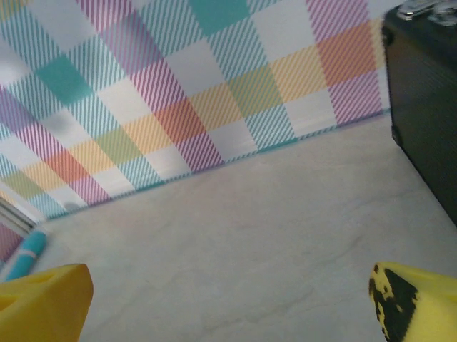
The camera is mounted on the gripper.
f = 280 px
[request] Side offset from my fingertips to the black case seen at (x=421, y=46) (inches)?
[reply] 7.3 to the right
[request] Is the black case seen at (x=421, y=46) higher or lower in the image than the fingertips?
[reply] higher
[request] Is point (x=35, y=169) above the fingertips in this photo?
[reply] yes
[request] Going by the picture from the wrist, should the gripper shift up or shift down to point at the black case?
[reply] up
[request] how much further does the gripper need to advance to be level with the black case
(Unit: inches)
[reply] 8.8
